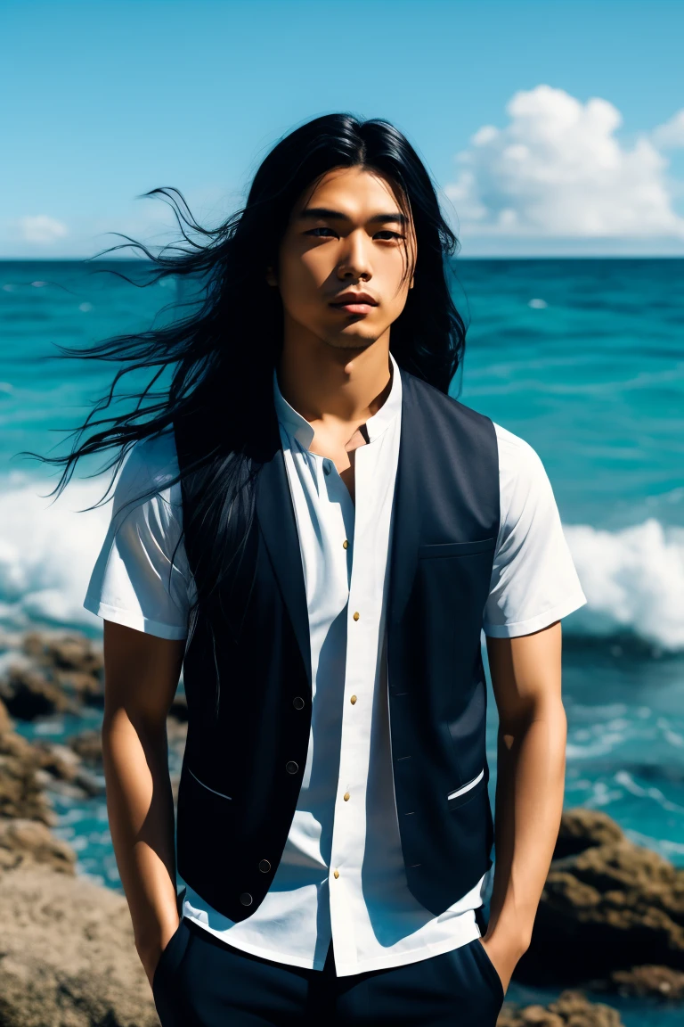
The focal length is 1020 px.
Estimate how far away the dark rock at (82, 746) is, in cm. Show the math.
Edge pixels: (90, 730), (90, 765)
True size ≈ 24.8 cm
Apparent size = 765 - 730 = 35 px
Distance from the camera = focal length · true size / apparent size = 1020 · 24.8 / 35 = 722.7 cm
